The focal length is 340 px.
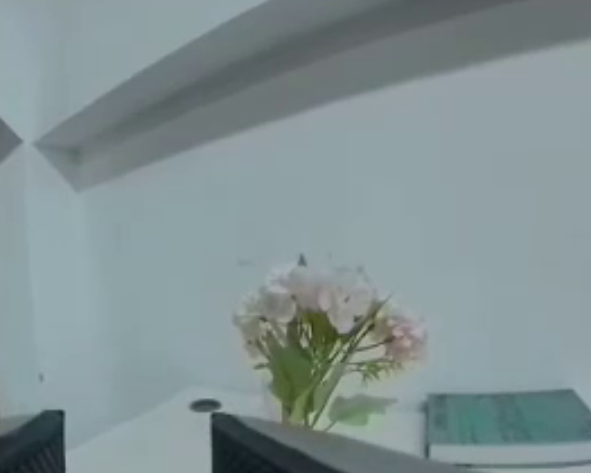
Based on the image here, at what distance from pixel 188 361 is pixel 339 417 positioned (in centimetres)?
59.6

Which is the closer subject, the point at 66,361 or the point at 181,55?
the point at 181,55

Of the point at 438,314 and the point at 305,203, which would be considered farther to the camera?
the point at 305,203

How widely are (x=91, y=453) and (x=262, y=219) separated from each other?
55.8cm

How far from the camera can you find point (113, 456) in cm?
41.7

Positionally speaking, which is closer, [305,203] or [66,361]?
[305,203]

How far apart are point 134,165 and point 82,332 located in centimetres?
55.7

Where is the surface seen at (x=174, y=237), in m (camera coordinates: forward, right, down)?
(0.811, -0.292, 0.001)

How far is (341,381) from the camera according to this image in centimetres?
30.9

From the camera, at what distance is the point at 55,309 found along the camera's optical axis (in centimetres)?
81.0

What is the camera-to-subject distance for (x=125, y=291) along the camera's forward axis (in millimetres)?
868

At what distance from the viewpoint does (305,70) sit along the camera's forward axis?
0.705 m

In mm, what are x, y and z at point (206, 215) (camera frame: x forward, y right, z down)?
(781, -201, -51)

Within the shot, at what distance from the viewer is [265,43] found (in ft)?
2.275

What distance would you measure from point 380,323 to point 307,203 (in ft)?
1.411

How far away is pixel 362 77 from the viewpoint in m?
0.671

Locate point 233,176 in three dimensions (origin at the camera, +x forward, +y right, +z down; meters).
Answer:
(0.760, -0.132, -0.134)

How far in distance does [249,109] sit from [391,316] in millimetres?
589

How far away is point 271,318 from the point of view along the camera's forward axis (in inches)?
10.86

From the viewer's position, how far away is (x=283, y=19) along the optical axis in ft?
2.038

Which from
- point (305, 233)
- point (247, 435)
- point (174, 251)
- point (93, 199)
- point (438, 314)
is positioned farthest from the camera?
point (93, 199)

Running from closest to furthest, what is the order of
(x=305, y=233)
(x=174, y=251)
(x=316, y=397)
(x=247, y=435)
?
(x=247, y=435) → (x=316, y=397) → (x=305, y=233) → (x=174, y=251)

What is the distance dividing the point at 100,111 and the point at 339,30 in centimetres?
61.2
